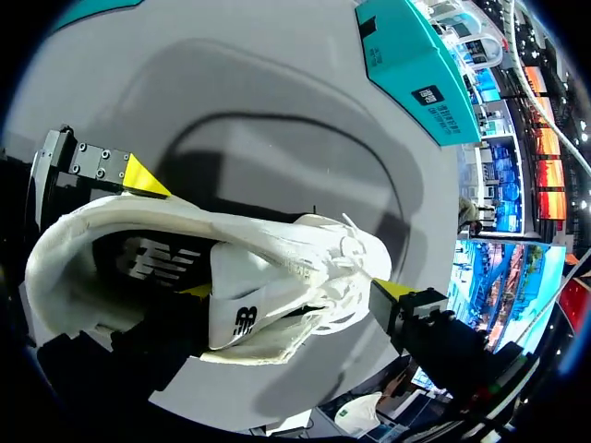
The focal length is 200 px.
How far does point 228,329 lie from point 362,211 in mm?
222

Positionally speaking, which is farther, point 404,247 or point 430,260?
point 430,260

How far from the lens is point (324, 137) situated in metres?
0.218

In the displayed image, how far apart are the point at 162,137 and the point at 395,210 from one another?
0.332 m

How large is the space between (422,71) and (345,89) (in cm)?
14.3

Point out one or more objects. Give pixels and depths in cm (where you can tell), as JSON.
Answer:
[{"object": "lifted tongue", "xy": [245, 315]}, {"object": "shoe", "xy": [186, 240], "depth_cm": 10.8}]

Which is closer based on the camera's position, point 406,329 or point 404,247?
point 406,329

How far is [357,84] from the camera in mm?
253

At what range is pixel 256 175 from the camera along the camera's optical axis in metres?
0.177

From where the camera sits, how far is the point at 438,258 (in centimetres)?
44.6

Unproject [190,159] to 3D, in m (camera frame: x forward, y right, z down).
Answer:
(0.145, -0.093, -0.045)

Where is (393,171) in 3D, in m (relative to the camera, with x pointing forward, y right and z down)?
(0.297, 0.157, -0.069)

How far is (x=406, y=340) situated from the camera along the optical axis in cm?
6.5

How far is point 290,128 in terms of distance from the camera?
19.4cm

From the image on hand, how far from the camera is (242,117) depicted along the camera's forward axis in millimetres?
167

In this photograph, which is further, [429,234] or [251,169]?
[429,234]

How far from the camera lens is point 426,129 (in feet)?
1.274

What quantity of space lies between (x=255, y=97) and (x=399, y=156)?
0.262m
